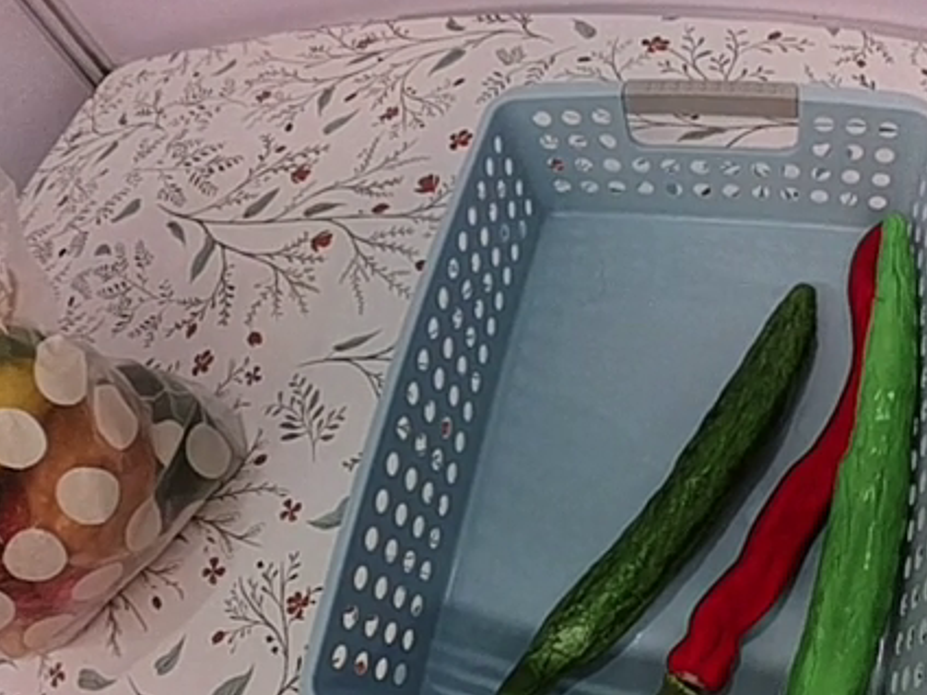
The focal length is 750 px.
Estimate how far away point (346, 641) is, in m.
0.254
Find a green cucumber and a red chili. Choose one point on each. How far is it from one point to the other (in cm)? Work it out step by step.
Green cucumber: at (626, 578), depth ≈ 27.7 cm
Red chili: at (792, 516), depth ≈ 28.2 cm
Offset across the image ≈ 7.0 cm
Depth offset = 28.2 - 27.7 = 0.5 cm
Straight-line distance = √(offset across the image² + depth offset²) = √(7.0² + 0.5²) = 7.0 cm
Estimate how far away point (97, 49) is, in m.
0.653
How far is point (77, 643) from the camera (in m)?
0.363
